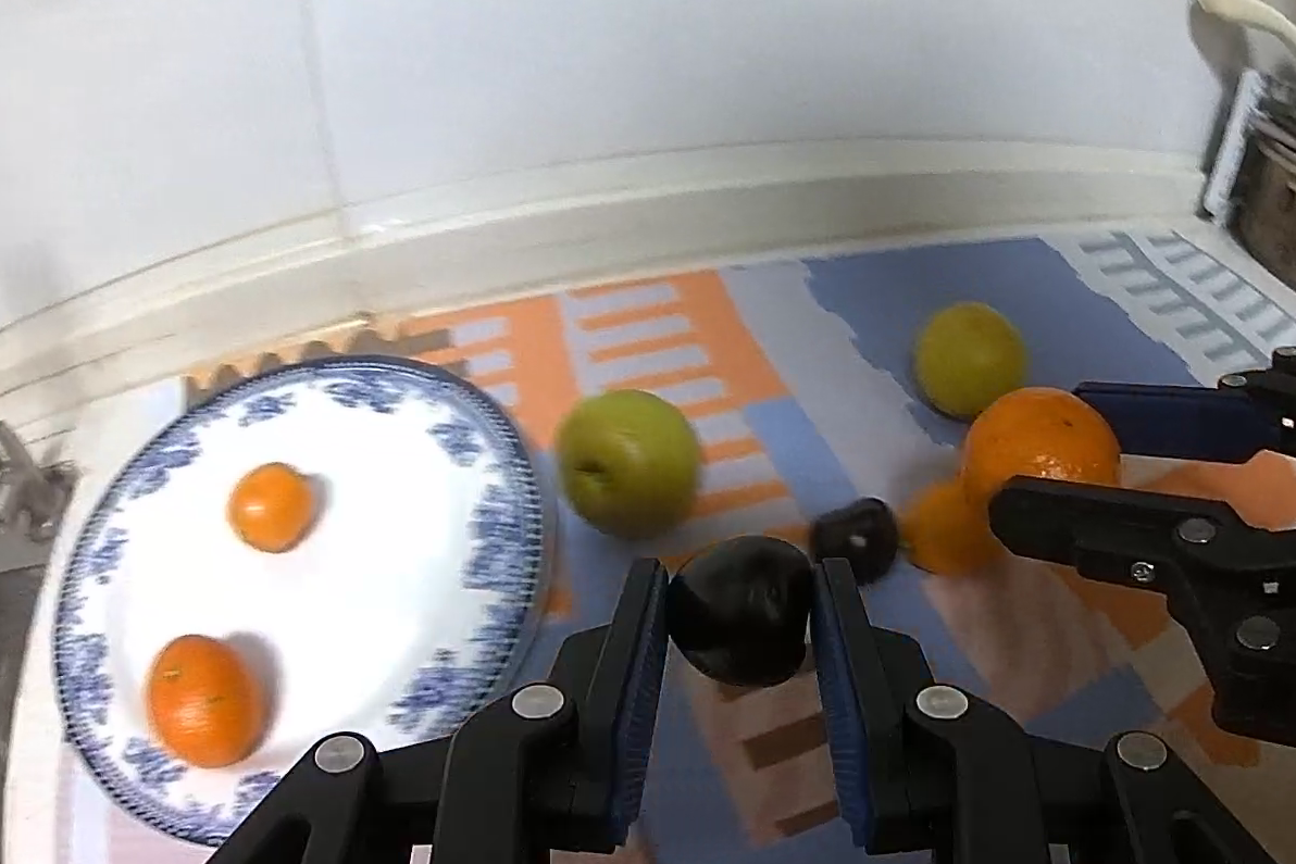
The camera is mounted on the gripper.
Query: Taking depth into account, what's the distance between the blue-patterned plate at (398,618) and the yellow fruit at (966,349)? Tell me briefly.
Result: About 23.2 centimeters apart.
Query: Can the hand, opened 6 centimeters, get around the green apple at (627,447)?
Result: Yes
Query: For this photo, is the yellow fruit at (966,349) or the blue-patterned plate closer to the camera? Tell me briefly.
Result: the blue-patterned plate
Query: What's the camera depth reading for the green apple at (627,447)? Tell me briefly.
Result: Around 20.3 centimeters.
